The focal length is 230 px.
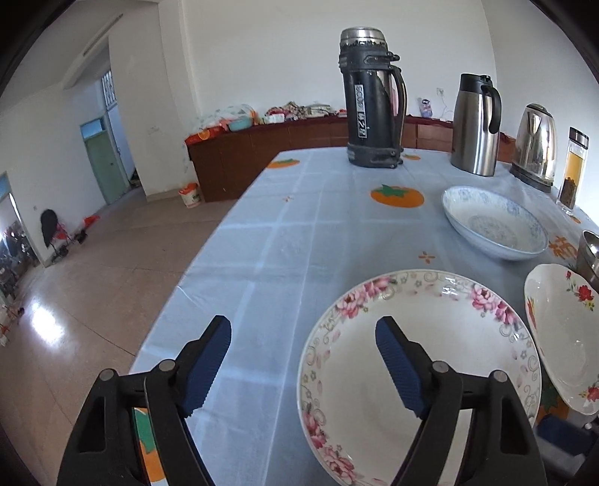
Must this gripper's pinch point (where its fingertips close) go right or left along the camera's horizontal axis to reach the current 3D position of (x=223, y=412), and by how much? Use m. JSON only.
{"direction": "left", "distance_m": 0.056}

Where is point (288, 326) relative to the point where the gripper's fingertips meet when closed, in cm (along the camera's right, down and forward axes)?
(-1.1, 2.3, 5.4)

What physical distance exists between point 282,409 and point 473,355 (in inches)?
5.87

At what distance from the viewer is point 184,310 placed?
21.1 centimetres

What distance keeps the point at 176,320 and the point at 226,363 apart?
81 millimetres

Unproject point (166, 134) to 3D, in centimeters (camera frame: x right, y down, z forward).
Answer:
(-187.6, -170.5, 244.3)

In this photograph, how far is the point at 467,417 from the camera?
0.10 metres

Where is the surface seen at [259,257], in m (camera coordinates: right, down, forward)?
(-0.049, 0.000, 0.262)

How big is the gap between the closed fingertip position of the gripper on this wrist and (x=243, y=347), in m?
0.07

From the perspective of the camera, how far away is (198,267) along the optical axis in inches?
10.38

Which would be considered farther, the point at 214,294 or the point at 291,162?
the point at 291,162

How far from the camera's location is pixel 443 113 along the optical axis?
5.798 ft

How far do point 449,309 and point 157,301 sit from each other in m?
1.72

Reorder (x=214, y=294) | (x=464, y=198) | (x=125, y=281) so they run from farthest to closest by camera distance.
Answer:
1. (x=125, y=281)
2. (x=464, y=198)
3. (x=214, y=294)

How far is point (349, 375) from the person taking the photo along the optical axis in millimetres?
140

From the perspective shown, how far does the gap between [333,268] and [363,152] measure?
0.34 metres

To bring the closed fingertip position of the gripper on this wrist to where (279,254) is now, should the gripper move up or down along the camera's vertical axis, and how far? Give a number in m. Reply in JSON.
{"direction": "up", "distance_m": 0.038}

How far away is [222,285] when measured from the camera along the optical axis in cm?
23.5

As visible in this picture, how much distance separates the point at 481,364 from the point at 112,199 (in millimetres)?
6200

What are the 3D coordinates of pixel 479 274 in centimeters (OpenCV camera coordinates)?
(18.9, 1.8, 19.2)

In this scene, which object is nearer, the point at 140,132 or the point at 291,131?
the point at 291,131

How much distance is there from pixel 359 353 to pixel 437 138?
2304 millimetres

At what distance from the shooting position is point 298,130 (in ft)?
6.30

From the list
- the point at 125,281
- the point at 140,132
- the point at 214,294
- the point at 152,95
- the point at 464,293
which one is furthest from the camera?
the point at 140,132

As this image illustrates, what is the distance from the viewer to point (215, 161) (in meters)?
2.23

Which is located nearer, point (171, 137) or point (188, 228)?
point (188, 228)

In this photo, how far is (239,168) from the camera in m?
2.26
